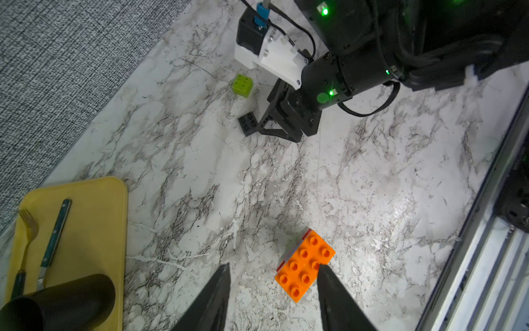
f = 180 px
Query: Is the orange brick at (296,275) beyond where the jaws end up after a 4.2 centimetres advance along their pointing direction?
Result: Yes
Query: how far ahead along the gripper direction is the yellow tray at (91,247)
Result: Still 169 millimetres.
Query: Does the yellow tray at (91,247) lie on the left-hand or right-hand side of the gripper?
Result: Left, as far as I can tell.
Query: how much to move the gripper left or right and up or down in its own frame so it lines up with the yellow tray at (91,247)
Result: You'd move 316 millimetres to the left and 174 millimetres down.
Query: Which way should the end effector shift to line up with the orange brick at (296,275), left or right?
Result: That's right.
